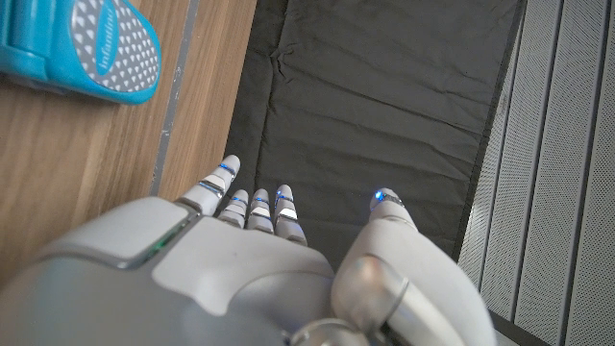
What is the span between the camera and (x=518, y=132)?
4.229 feet

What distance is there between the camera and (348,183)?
0.666 m

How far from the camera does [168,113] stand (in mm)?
223

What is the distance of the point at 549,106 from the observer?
1.170 metres

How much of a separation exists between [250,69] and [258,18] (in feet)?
0.433

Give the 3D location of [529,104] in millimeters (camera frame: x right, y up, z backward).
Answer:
(1338, 403, -1257)

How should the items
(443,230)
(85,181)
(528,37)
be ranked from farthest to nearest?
(528,37) → (443,230) → (85,181)

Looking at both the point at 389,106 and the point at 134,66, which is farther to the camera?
the point at 389,106

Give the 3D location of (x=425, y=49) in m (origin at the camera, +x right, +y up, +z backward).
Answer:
(0.404, 0.394, -0.706)

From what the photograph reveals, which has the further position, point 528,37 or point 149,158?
point 528,37

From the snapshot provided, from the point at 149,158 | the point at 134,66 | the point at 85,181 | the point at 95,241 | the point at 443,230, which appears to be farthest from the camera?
the point at 443,230

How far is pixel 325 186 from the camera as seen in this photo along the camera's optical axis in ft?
2.128

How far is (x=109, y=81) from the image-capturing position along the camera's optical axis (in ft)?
0.352

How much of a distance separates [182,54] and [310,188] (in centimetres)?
46.4

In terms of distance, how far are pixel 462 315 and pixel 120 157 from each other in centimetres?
22.1

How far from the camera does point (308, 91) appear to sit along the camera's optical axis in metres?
0.621

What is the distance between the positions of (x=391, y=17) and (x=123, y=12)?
0.795 metres

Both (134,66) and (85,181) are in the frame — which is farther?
(85,181)

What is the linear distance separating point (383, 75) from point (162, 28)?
0.650 metres

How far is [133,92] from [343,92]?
602 millimetres

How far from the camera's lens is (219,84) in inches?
14.01

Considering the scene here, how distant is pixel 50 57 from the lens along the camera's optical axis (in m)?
0.083

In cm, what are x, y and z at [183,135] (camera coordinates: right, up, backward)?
(-15.0, 5.0, -26.5)
